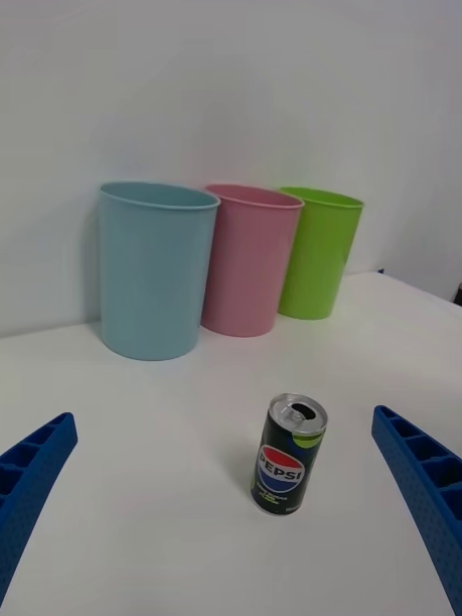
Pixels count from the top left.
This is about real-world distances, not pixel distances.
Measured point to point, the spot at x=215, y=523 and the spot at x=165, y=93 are 0.548 metres apart.
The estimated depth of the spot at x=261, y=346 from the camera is 0.647 metres.
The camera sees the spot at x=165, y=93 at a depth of 0.562 metres.
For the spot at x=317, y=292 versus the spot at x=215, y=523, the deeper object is the spot at x=317, y=292.
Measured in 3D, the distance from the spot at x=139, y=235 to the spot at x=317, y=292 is 0.376 metres.
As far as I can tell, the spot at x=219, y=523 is 0.347 metres from the camera.
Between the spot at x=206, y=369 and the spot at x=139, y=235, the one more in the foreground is the spot at x=139, y=235.
